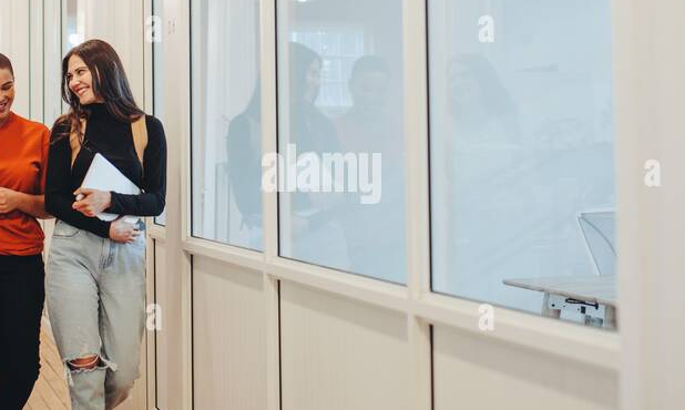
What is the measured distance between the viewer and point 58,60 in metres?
7.06

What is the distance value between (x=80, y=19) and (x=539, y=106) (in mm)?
4072

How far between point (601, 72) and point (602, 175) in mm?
202

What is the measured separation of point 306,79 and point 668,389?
1.61 meters

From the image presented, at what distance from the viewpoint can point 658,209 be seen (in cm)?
137

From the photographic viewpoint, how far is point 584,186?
218 cm

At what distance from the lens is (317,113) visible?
268cm

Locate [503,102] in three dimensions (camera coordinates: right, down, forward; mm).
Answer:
(330, -210, 2139)

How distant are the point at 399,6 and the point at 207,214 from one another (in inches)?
60.6

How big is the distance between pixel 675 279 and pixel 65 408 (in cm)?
418

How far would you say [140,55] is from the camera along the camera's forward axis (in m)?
4.60

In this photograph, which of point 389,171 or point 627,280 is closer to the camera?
point 627,280

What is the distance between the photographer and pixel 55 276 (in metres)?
3.15

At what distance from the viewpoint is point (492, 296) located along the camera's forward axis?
6.60 feet

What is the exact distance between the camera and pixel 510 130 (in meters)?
2.15

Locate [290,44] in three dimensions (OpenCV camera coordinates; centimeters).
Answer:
(-14, -44, 288)

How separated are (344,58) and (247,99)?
778 mm

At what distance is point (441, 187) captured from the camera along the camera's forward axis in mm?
2090

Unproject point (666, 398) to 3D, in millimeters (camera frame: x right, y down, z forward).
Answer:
(422, 252, 1356)

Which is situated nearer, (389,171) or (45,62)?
(389,171)

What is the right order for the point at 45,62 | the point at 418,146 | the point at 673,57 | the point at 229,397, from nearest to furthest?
1. the point at 673,57
2. the point at 418,146
3. the point at 229,397
4. the point at 45,62

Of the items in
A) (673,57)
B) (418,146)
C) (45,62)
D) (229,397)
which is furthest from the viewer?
(45,62)
